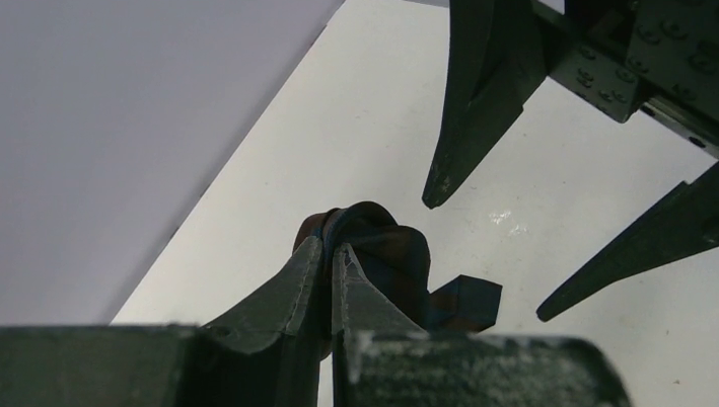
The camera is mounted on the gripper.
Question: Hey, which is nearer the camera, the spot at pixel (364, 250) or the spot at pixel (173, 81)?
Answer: the spot at pixel (364, 250)

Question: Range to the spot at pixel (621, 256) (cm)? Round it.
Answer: 14 cm

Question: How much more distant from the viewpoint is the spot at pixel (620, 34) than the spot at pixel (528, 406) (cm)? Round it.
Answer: 12 cm

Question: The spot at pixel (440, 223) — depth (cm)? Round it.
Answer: 60 cm

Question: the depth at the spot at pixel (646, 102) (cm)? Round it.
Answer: 17 cm

